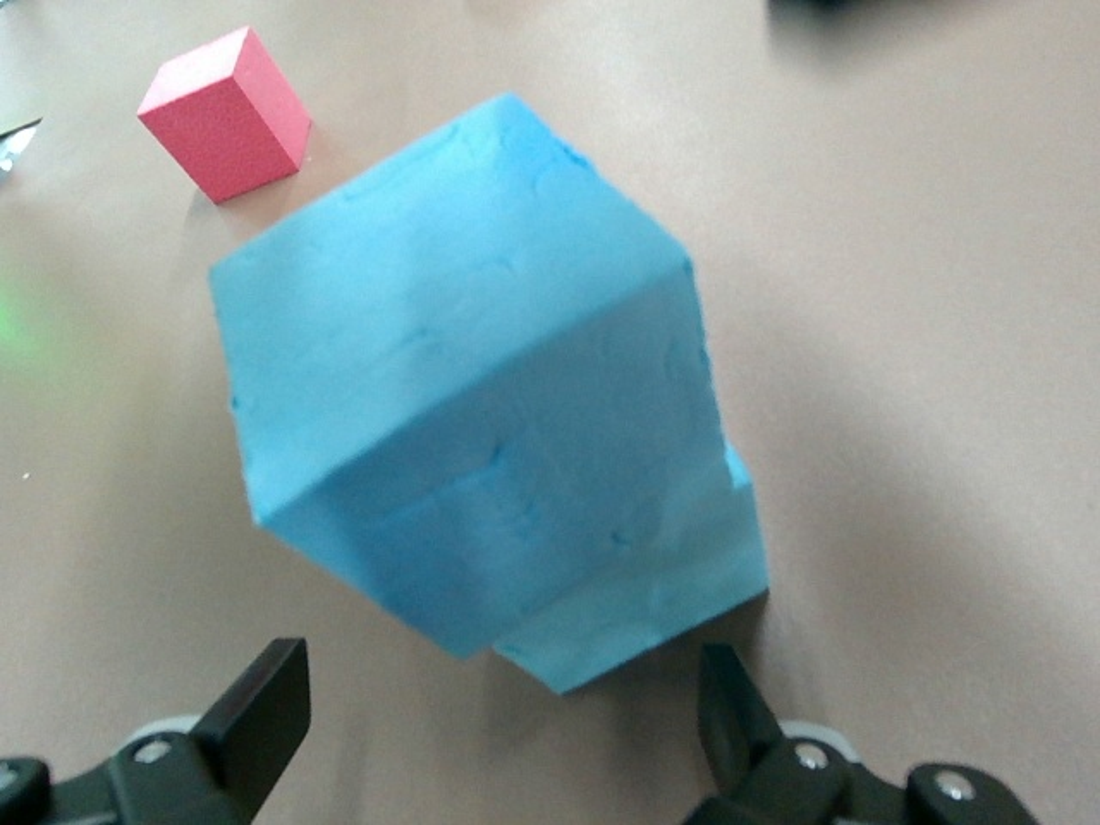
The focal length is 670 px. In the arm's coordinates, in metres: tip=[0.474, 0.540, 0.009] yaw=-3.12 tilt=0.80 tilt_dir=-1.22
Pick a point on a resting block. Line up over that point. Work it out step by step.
Resting block: pixel (224, 110)
Spot straight below the gripper: (510, 657)
Offset right in the picture ~ -0.160 m
Offset up in the picture ~ 0.291 m
Picture right, in the arm's axes = (cos(yaw), sin(yaw)) = (cos(-3.12), sin(-3.12)) = (-1.000, -0.022)
Picture up, in the arm's axes = (-sin(yaw), cos(yaw)) = (0.022, -1.000)
Move = offset right * picture right + offset up * picture up = -0.160 * (-1.000, -0.022) + 0.291 * (0.022, -1.000) = (0.166, -0.287) m
Goal = tip + move = (0.474, 0.540) + (0.166, -0.287) = (0.640, 0.253) m
Distance to move = sqrt(0.166**2 + (-0.287)**2) = 0.332 m
Lined up before moving (within 0.02 m)? 0.332 >= 0.02, so no
